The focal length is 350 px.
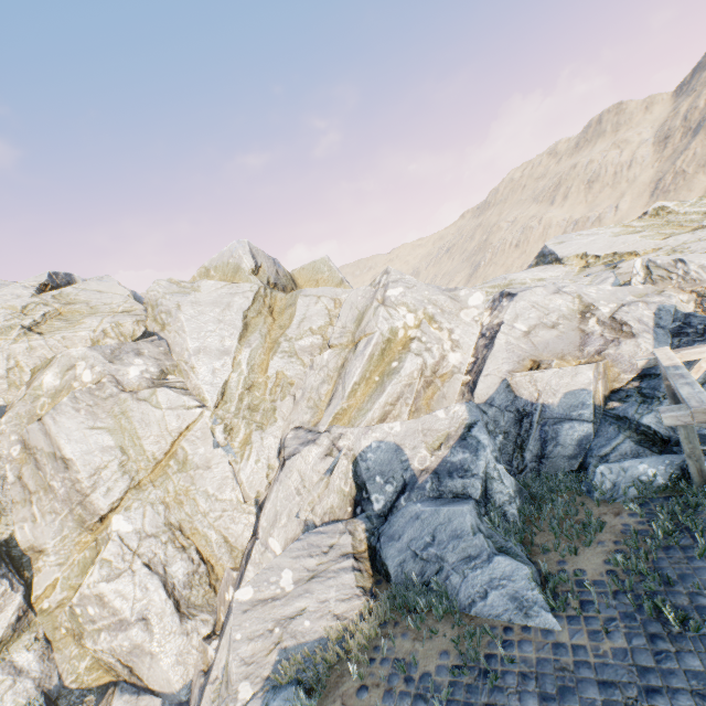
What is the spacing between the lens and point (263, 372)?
56.7 ft

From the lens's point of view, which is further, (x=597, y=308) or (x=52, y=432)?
(x=52, y=432)

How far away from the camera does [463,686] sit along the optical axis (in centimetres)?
524

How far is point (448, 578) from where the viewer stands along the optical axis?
23.1ft

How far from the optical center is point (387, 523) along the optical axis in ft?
29.3

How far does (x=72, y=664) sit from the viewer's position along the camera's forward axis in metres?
13.4

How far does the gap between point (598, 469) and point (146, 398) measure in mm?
16847

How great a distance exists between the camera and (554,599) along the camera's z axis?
6.07m

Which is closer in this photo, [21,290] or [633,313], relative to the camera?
[633,313]

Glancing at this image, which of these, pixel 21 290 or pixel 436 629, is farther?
pixel 21 290

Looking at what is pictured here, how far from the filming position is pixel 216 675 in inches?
416

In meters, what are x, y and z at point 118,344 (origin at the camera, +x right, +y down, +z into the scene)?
(-11.62, -0.41, 17.50)

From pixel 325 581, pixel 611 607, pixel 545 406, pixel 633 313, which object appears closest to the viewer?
pixel 611 607

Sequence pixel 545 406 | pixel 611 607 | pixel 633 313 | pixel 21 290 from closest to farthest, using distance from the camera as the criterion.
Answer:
pixel 611 607, pixel 545 406, pixel 633 313, pixel 21 290

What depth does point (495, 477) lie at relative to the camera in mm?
8766

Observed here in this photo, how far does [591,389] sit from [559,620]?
21.3ft

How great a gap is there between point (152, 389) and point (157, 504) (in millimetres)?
4887

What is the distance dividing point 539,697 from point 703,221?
75.6ft

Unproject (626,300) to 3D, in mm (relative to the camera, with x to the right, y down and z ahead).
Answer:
(9432, -1810, 12195)

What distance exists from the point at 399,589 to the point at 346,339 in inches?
403

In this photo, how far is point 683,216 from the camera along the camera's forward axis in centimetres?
1883

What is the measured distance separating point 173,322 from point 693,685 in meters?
20.1

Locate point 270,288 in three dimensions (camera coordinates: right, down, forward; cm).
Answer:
(-479, -376, 2059)
